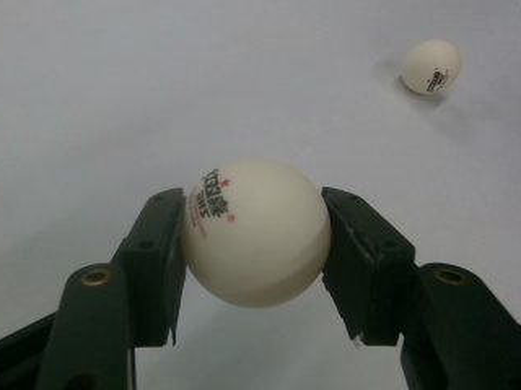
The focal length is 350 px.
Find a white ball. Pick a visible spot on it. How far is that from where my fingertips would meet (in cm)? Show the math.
Where the fingertips would meet: at (248, 218), depth ≈ 11.4 cm
White ball: at (430, 72), depth ≈ 25.8 cm
Forward = object depth − fingertip depth = 25.8 − 11.4 = 14.4 cm
Right of the fingertips ≈ 14.6 cm
Down from the fingertips ≈ -9.8 cm
Distance = √(forward² + right² + down²) = √(14.4² + 14.6² + (-9.8)²) = 22.7 cm
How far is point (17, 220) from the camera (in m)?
0.183
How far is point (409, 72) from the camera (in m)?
0.270
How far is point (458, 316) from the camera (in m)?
0.056
